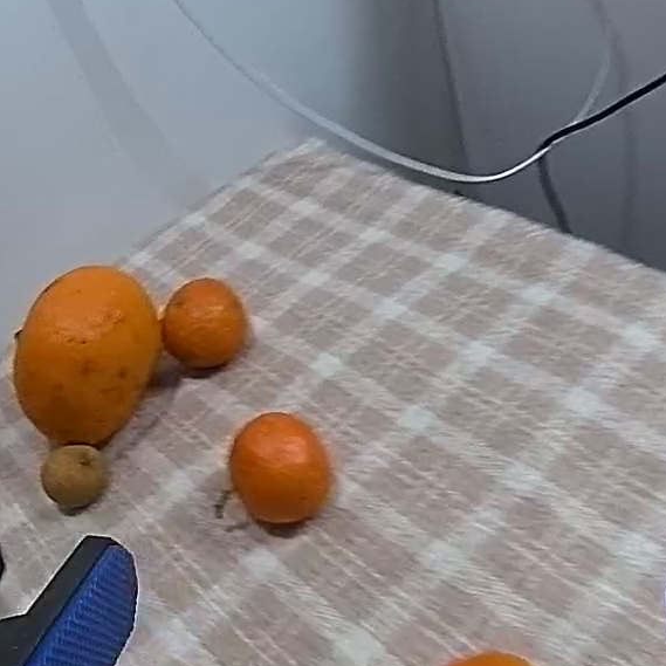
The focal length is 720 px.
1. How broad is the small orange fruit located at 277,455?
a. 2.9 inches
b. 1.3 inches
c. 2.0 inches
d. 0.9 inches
b
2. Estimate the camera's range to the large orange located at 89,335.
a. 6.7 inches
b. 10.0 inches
b
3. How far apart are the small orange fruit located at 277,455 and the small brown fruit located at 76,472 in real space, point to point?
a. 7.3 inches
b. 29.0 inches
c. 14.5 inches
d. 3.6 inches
d
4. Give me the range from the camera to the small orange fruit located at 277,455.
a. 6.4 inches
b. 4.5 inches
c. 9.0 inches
c
